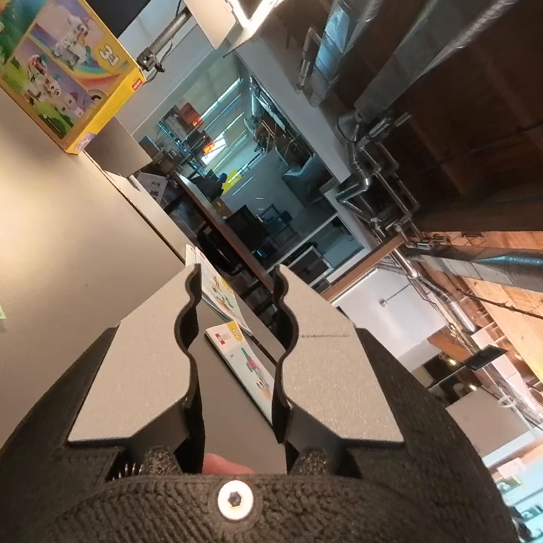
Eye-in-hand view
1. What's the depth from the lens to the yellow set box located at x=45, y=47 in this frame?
~345 mm.
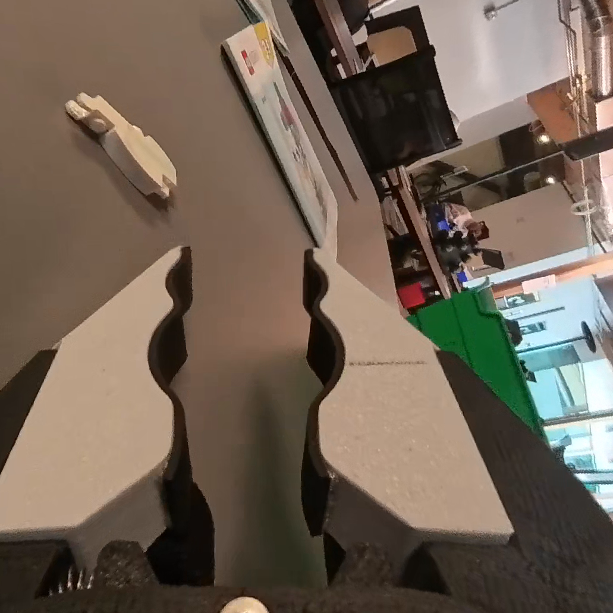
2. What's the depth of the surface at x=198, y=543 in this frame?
~142 mm.
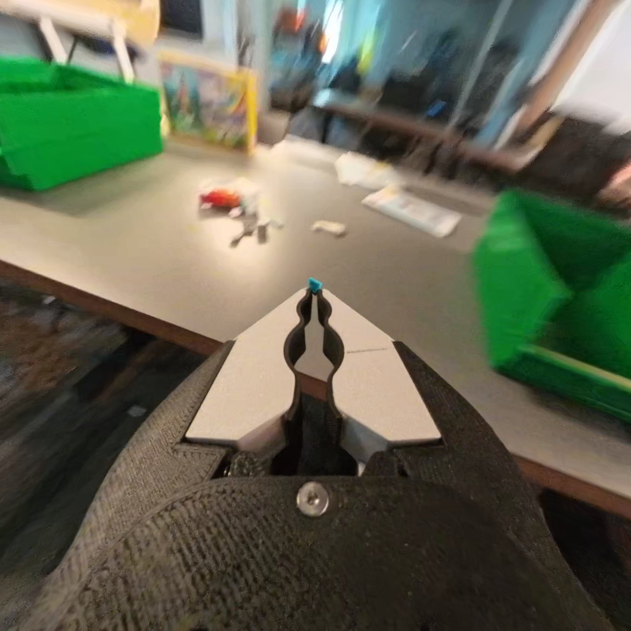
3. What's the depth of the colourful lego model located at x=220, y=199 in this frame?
~405 mm.
